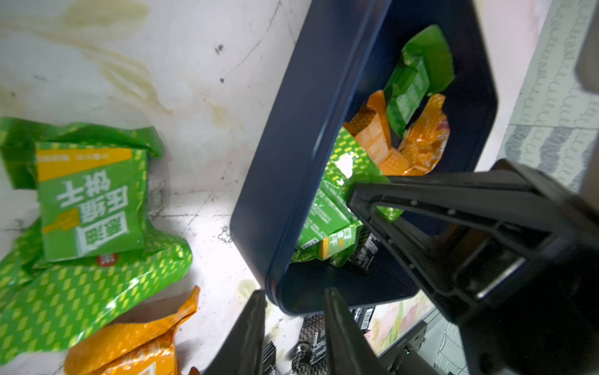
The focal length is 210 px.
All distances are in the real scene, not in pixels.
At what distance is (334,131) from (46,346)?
132 millimetres

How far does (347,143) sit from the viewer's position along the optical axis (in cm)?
11.7

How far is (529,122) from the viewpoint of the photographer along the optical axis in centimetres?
46.7

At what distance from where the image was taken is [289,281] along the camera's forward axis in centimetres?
13.0

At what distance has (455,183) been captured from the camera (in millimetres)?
105

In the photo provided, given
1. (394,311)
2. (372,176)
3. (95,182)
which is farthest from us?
(394,311)

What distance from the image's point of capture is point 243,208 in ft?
0.413

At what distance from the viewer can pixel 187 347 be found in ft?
0.466

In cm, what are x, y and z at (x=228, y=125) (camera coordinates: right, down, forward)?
(-3.8, -3.0, 12.0)

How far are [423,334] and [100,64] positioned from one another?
62.2cm

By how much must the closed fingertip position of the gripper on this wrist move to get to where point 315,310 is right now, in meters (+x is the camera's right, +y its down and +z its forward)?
(0.010, 0.013, 0.016)

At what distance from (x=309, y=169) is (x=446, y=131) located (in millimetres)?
182

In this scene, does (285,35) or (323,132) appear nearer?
(323,132)

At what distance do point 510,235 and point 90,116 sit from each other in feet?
0.585

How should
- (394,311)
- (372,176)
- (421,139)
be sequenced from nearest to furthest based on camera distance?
(372,176) < (421,139) < (394,311)

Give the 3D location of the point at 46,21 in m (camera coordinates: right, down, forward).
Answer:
(-0.089, -0.054, 0.075)

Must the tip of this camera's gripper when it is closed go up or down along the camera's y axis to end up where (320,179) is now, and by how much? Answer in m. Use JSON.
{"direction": "up", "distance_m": 0.052}

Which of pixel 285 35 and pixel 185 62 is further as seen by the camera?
pixel 285 35

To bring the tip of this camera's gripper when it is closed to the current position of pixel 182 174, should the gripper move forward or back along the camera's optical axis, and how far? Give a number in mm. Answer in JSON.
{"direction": "forward", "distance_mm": 17}

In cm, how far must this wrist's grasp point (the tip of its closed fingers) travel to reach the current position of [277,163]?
6.2

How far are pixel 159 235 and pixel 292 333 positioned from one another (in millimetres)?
164

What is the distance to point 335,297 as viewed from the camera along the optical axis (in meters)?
0.086

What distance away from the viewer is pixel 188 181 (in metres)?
0.115

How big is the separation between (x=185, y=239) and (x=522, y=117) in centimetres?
69.9

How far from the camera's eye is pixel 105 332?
0.335 ft

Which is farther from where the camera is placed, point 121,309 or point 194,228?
point 194,228

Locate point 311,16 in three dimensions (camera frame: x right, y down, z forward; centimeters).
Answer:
(0.9, -9.0, 12.2)
